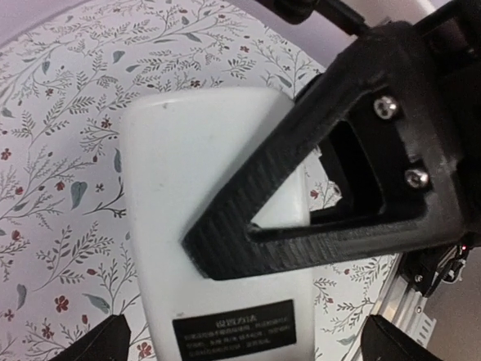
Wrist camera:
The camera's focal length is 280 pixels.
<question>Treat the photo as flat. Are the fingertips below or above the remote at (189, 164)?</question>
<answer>below</answer>
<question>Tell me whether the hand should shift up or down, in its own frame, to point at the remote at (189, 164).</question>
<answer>up</answer>
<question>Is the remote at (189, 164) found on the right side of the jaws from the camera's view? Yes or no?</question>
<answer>no</answer>
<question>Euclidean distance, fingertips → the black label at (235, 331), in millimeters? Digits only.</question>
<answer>20</answer>
